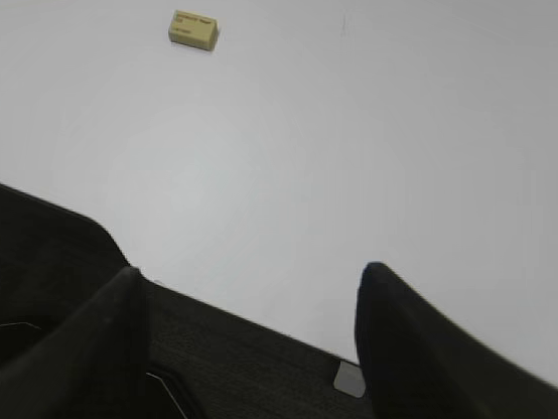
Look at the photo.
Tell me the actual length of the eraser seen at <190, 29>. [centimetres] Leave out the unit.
3.5
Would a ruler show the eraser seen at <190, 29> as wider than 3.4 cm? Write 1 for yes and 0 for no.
0
